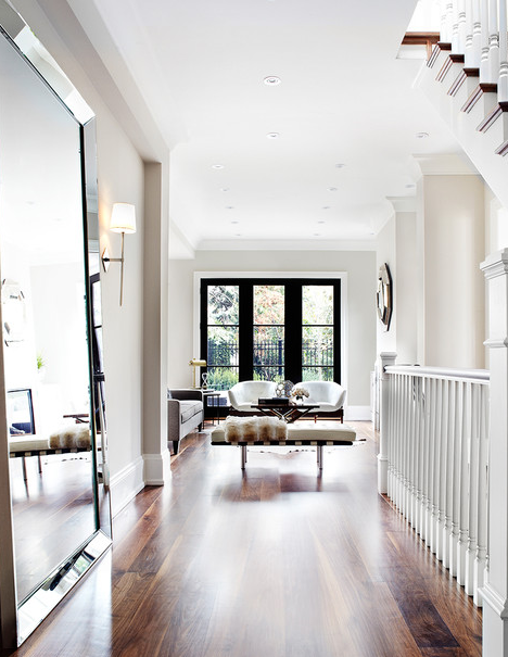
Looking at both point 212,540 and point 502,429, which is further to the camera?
point 212,540

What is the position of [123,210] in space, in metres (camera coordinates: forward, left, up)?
(4.08, 0.81, 0.73)

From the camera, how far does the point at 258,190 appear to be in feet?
25.8

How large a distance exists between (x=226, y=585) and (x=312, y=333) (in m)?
8.52

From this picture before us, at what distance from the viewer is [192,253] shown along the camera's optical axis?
1095 centimetres

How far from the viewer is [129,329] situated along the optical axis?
4.73 meters

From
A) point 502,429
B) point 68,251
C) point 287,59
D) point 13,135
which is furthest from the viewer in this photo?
point 287,59

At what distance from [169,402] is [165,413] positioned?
1.84 meters

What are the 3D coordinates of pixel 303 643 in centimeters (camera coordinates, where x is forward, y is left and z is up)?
(218, -17, -108)

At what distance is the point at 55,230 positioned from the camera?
291 cm

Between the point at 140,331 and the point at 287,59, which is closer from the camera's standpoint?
the point at 287,59

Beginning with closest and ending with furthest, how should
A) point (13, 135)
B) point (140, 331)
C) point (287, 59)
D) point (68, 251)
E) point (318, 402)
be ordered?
point (13, 135) < point (68, 251) < point (287, 59) < point (140, 331) < point (318, 402)

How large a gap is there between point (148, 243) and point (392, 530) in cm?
294

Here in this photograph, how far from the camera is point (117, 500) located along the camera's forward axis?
4236 millimetres

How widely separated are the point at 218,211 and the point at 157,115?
421 cm

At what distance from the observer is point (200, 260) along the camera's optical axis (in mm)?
11277

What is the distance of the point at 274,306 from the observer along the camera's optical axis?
11252 mm

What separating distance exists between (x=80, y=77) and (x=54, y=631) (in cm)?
278

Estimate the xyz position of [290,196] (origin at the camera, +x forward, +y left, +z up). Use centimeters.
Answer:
(810, -46, 165)

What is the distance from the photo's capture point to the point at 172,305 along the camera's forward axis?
1113 cm

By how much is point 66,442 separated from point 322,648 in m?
1.44

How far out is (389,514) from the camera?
4097 mm
